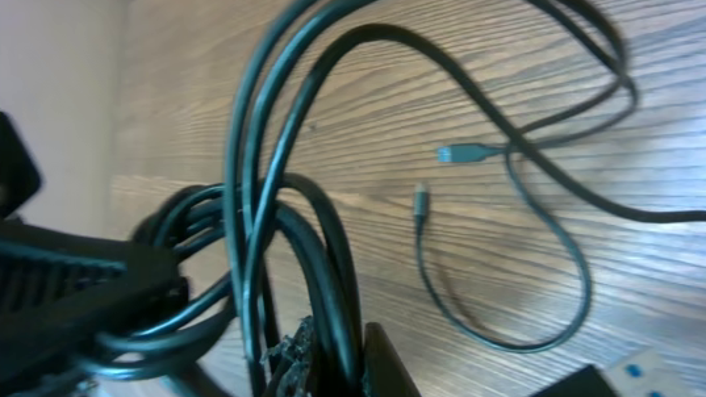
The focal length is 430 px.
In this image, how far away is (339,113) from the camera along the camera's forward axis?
43.4 centimetres

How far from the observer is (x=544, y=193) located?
0.290 metres

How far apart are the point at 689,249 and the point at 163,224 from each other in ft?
0.875

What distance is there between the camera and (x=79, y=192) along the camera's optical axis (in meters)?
0.887

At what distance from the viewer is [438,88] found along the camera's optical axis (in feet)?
1.159

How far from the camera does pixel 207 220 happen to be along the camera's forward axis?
0.140 meters

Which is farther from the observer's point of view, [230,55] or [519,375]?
[230,55]

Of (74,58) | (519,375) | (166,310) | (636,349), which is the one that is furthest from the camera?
(74,58)

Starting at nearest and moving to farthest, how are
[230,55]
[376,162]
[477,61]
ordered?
1. [477,61]
2. [376,162]
3. [230,55]

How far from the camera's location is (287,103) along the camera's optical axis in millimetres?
492

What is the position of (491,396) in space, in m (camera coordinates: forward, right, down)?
(0.308, 0.099, 0.142)

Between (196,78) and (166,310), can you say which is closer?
(166,310)

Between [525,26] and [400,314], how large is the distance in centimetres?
24.8

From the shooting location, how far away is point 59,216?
868mm

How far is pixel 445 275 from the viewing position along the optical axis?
34.0 cm

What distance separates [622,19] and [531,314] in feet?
0.657

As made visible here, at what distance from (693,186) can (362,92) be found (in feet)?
0.894

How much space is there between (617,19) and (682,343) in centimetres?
19.7

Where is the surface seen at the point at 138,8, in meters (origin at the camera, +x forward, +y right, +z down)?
(0.873, -0.446, -0.396)

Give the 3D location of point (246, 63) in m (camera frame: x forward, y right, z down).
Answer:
(0.565, -0.142, -0.180)

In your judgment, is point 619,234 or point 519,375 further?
point 519,375

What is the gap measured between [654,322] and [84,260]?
283mm

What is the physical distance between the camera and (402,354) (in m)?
0.363
